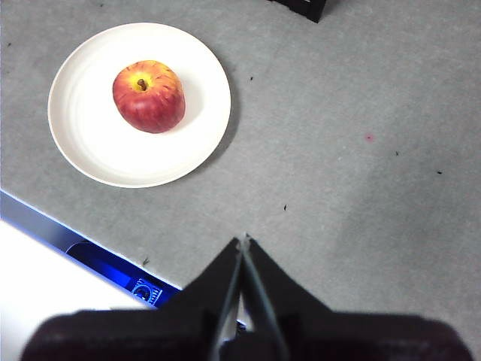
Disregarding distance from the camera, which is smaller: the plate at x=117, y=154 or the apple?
the apple

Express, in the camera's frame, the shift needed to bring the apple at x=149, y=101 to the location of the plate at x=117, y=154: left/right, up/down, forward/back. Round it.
left: 5 cm, down: 5 cm, forward: 5 cm

